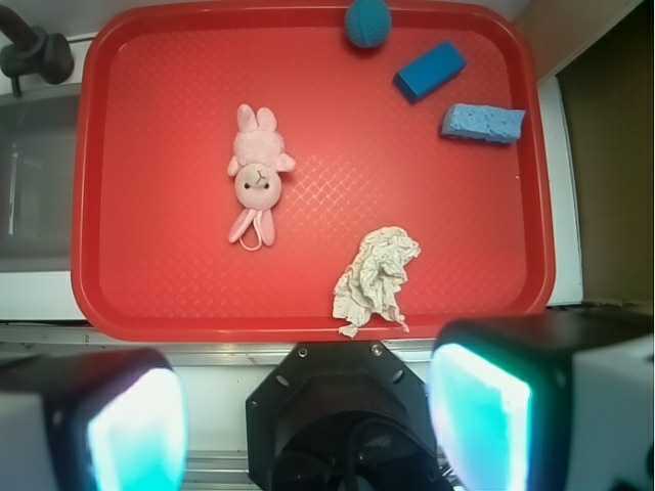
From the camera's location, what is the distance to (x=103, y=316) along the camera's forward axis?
0.282 meters

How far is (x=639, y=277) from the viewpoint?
248 millimetres

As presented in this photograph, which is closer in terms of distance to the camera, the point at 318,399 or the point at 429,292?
the point at 318,399

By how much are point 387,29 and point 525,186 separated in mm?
190

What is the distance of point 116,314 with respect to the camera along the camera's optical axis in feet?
0.952

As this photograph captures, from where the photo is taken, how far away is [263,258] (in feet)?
0.970

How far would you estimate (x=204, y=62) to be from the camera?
309mm

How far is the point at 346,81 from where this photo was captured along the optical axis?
309 millimetres

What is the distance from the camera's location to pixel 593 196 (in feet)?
0.959

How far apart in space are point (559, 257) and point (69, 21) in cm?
53.2

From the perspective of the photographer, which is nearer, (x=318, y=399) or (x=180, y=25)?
(x=318, y=399)

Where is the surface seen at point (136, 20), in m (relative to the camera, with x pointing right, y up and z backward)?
(-0.167, 0.219, -0.302)

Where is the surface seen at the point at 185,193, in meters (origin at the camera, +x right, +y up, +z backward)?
(-0.112, 0.051, -0.300)

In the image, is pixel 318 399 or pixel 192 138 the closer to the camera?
pixel 318 399

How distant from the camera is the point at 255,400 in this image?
0.890 ft

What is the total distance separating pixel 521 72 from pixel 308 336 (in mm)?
312

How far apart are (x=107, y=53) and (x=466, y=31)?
0.348 meters

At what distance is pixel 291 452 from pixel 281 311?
0.382 ft

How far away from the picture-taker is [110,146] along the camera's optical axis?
0.994 ft

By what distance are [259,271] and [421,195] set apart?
0.159 meters

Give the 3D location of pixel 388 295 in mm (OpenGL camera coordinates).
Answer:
(61, -35, -265)
